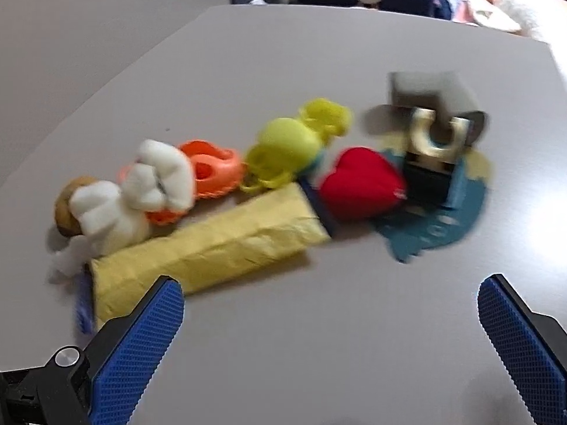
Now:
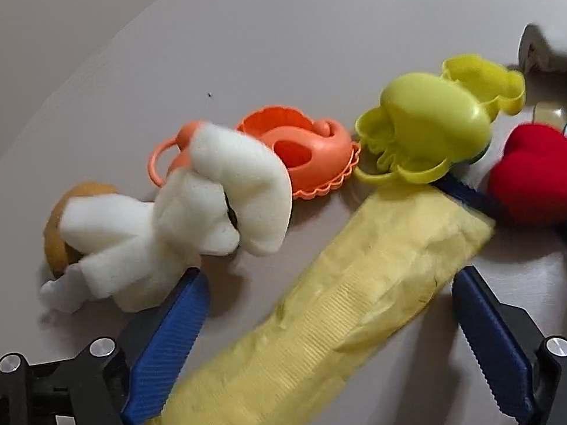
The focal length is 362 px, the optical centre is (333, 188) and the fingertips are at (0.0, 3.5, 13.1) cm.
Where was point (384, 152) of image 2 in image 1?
[260, 172]
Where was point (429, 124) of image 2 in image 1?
[277, 149]
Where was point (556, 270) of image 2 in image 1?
[362, 244]
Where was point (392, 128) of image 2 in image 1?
[263, 153]
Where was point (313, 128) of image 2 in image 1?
[218, 154]
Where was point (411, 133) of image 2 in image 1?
[271, 156]
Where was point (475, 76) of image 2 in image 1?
[324, 113]
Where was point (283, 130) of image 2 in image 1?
[201, 156]
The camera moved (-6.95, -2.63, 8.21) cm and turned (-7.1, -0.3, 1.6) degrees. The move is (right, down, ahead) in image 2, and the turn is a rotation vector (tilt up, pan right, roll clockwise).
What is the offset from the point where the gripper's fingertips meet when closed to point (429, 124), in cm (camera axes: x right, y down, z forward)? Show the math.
Same point in image 1: (277, 149)
Lens distortion: small
Corrected for the turn = (277, 149) rotated by (7.1, 0.3, -1.6) degrees = (276, 104)
Disparity in x = 276 - 429 = -153 px
Pixels from centre = 276 - 333 = -57 px
Depth = (focal length * move right - pixels from centre * move ahead) / disparity = (362 * (-6.95) - (-57) * 8.21) / (-153) = (-2515.9 - (-467.97)) / (-153) = -2047.93 / (-153) = 13.4 cm
Right of the camera = (x - centre x) * depth / focal length = (429 - 333) * 13.4 / 362 = 3.6 cm
Down from the camera = (y - centre y) * depth / focal length = (124 - 188) * 13.4 / 362 = -2.4 cm
From the fingertips = (right, down, depth) - fingertips = (3.6, -2.4, 13.4) - (0.0, 3.5, 13.1) = (3.6, -5.9, 0.3) cm
Between the fingers? no
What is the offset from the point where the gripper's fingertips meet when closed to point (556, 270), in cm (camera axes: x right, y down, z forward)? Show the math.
Same point in image 1: (362, 244)
Lens distortion: too large to triangulate
Estimated depth ≈ 11.9 cm
Right of the camera ≈ 8.7 cm
Down from the camera ≈ 3.2 cm
From the fingertips = (right, down, depth) - fingertips = (8.7, 3.2, 11.9) - (0.0, 3.5, 13.1) = (8.7, -0.3, -1.2) cm
Between the fingers? no
